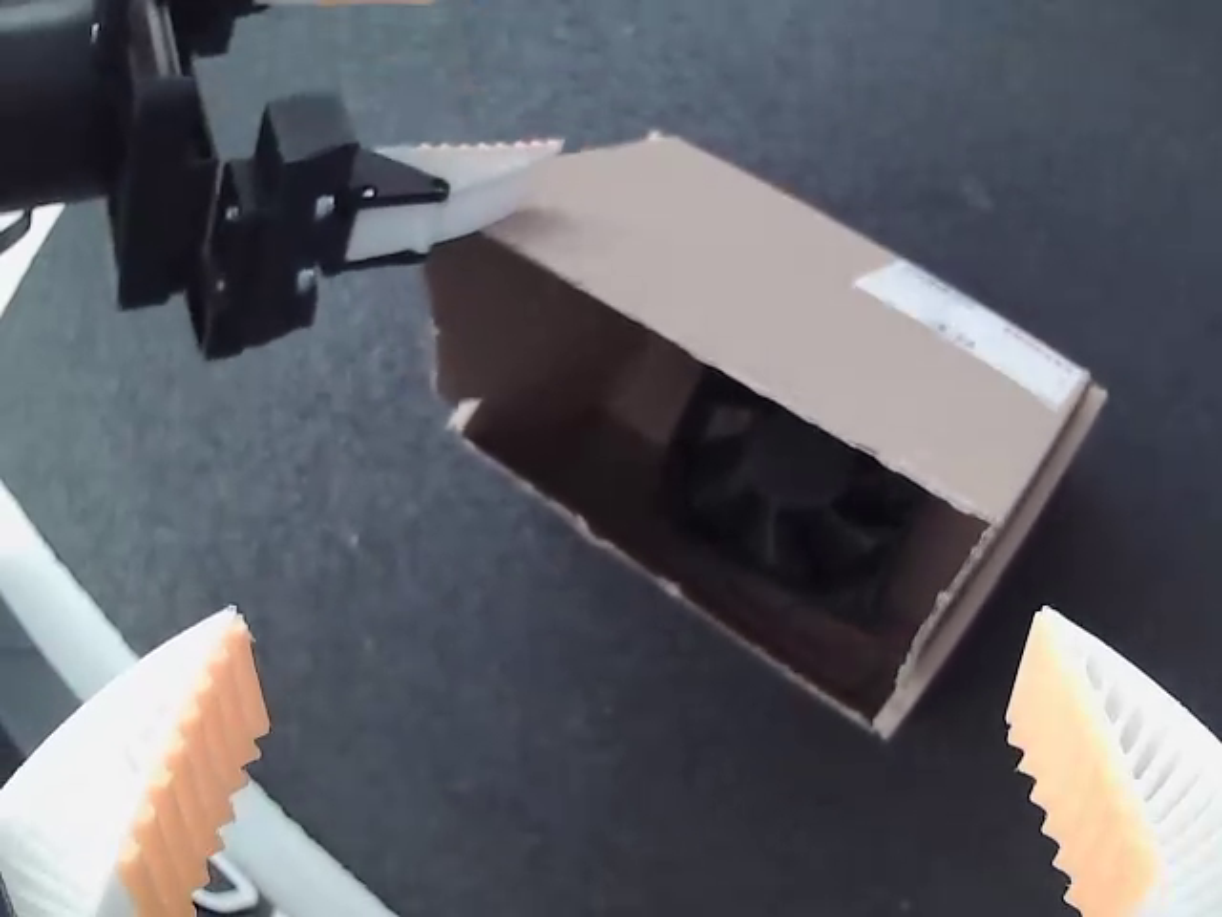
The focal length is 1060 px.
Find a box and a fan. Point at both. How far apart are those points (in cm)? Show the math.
Box: pixel (652, 266), depth: about 27.6 cm
Fan: pixel (770, 488), depth: about 37.0 cm
Difference in the image plane: about 7.4 cm
Depth difference = 37.0 - 27.6 = 9.4 cm
Total distance = sqrt(difference in the image plane^2 + depth difference^2) = sqrt(7.4^2 + 9.4^2) = 12.0 cm
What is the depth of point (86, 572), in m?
0.488
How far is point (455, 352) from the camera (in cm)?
31.4
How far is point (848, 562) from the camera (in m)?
0.371
